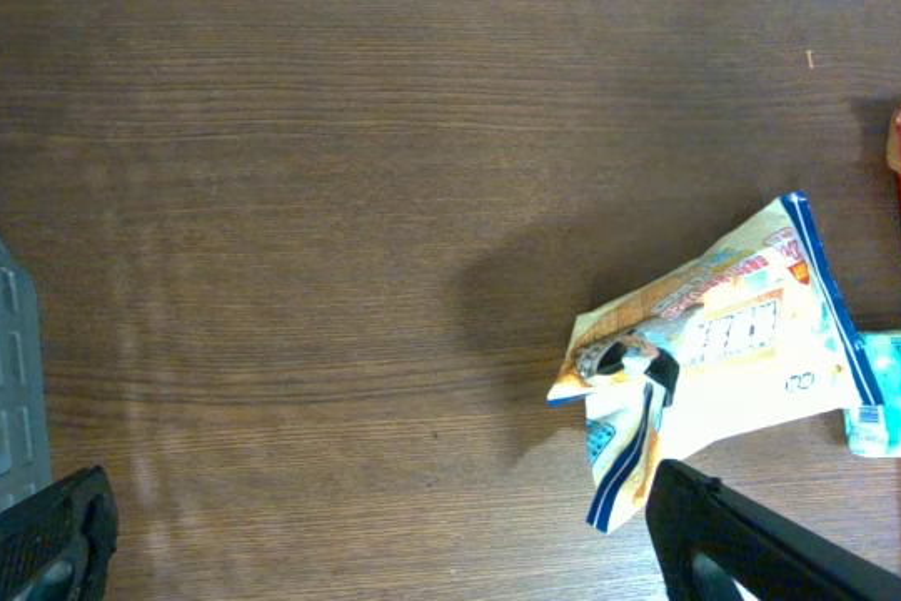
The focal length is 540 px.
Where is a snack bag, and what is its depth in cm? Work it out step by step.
Pixel: (719, 356)
Edge pixels: (588, 414), (840, 295)
Size in the image = √((840 − 588)² + (414 − 295)²) = 279 px
True size ≈ 16.9 cm
Distance from the camera = focal length × true size ÷ size in the image = 540 × 16.9 ÷ 279 = 32.7 cm
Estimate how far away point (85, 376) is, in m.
0.310
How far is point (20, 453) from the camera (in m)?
0.268
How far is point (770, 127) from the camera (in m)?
0.366
